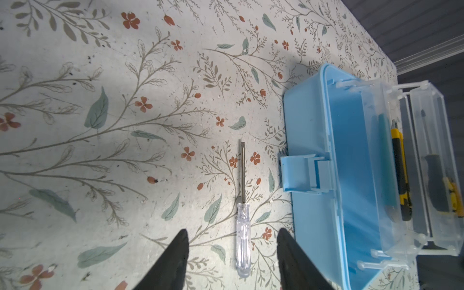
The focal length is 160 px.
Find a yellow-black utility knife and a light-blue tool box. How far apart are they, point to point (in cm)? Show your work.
Yellow-black utility knife: at (400, 173), depth ≈ 25.9 cm
Light-blue tool box: at (313, 120), depth ≈ 21.2 cm
Difference across the image ≈ 17.8 cm
Depth difference = 25.9 − 21.2 = 4.7 cm
Straight-line distance = √(difference across the image² + depth difference²) = √(17.8² + 4.7²) = 18.4 cm
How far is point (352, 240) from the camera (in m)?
0.288
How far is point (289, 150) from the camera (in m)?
0.251
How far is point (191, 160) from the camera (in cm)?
17.8
